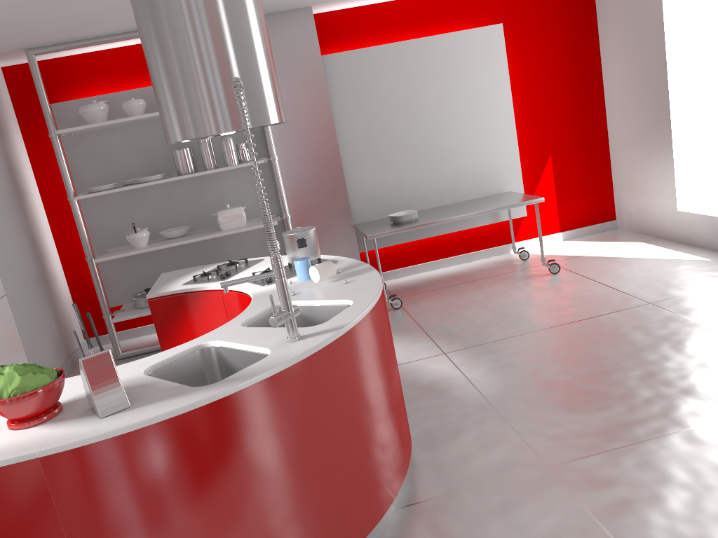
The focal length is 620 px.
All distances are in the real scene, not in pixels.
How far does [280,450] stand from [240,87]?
1.20 m

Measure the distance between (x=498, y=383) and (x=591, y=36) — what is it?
4186mm

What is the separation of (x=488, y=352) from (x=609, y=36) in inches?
147

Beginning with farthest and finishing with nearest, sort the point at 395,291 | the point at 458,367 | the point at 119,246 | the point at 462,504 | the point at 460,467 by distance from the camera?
the point at 395,291 → the point at 119,246 → the point at 458,367 → the point at 460,467 → the point at 462,504

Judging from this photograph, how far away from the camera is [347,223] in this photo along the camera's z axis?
225 inches

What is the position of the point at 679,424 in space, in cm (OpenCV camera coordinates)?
(145, 70, 281)

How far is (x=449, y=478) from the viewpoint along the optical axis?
2741mm

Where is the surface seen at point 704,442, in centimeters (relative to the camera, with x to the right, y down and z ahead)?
(147, 74, 265)

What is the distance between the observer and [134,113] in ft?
16.1

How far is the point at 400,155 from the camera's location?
226 inches

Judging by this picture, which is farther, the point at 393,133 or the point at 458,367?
the point at 393,133

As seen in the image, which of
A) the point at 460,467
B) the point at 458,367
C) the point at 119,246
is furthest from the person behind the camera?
the point at 119,246

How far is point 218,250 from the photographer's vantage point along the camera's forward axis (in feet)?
18.5

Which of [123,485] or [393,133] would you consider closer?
[123,485]

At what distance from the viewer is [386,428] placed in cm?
249

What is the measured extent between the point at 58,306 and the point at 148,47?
319 cm

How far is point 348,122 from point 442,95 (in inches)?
35.4

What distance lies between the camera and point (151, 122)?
533 centimetres

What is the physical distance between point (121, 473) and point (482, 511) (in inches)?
55.9

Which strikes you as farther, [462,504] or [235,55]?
[235,55]

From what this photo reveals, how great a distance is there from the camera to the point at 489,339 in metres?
4.23

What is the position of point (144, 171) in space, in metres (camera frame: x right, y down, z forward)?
(-1.87, -0.85, 5.40)

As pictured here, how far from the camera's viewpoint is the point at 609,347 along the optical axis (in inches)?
147
